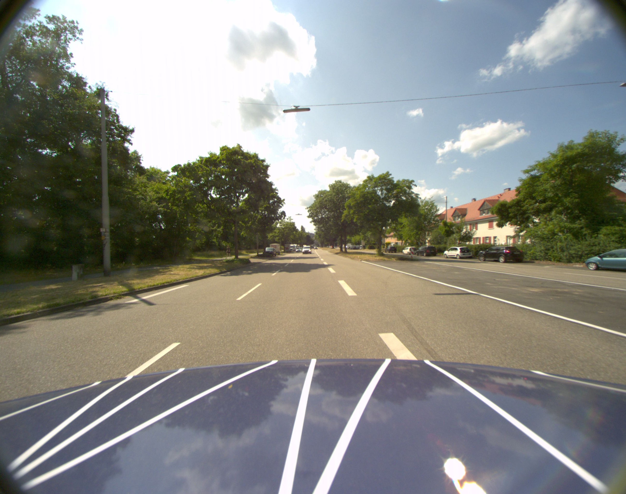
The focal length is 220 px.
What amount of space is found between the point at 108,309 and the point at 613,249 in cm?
2732

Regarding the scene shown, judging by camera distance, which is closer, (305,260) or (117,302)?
(117,302)

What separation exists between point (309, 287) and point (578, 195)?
71.4 feet

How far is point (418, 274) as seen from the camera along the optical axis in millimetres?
11767

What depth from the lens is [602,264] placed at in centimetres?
1361

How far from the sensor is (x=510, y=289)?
25.0ft

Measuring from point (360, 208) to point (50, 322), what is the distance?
81.6 feet

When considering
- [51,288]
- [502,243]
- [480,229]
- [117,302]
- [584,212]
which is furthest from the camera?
[480,229]

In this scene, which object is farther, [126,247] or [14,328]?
[126,247]

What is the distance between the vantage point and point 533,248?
67.5ft

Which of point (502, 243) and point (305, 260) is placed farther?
point (502, 243)

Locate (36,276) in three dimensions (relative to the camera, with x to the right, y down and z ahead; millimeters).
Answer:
(-14954, 1473, 11836)

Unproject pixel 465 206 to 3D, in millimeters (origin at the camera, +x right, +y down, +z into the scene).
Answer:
(35979, -10355, 52396)

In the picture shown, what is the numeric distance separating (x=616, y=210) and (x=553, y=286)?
15792 mm

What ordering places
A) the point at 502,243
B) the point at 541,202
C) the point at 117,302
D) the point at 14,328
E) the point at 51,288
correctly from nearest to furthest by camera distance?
the point at 14,328 < the point at 117,302 < the point at 51,288 < the point at 541,202 < the point at 502,243

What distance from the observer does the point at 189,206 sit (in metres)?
20.2

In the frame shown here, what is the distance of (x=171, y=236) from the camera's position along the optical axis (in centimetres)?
2306

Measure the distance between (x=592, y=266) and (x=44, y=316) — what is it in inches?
1035

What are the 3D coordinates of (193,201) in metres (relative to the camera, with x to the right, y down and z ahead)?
(-10.36, -4.15, 18.83)

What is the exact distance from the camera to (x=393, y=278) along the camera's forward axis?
10.3 m

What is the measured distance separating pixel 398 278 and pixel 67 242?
804 inches

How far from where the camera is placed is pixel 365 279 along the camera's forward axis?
10.3 metres

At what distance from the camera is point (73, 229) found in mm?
13229
